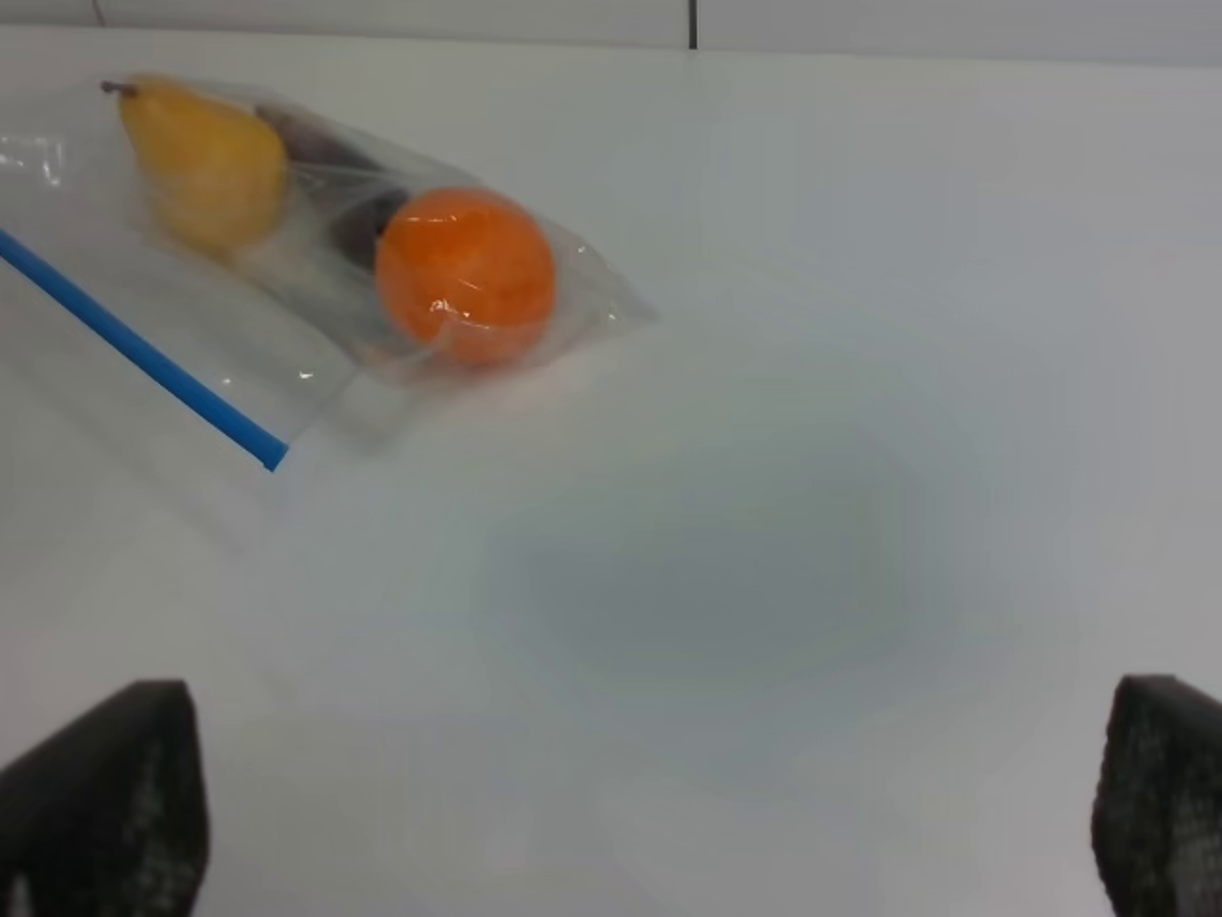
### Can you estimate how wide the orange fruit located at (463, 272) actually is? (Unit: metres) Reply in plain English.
The estimated width of the orange fruit located at (463, 272) is 0.079 m.

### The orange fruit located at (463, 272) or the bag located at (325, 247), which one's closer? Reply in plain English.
The bag located at (325, 247) and the orange fruit located at (463, 272) differ in depth, and the closer of them is the orange fruit.

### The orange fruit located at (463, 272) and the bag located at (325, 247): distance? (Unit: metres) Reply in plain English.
The actual distance between the orange fruit located at (463, 272) and the bag located at (325, 247) is close to 0.117 m.

